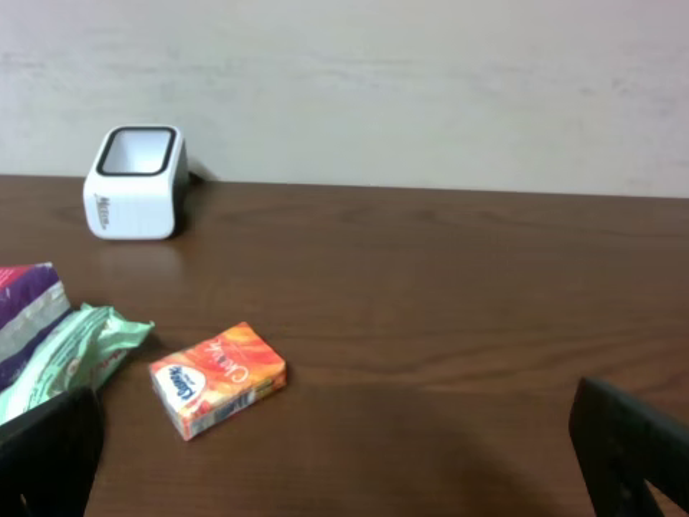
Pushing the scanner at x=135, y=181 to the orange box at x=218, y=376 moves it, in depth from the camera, closer
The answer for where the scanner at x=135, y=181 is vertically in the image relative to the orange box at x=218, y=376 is up.
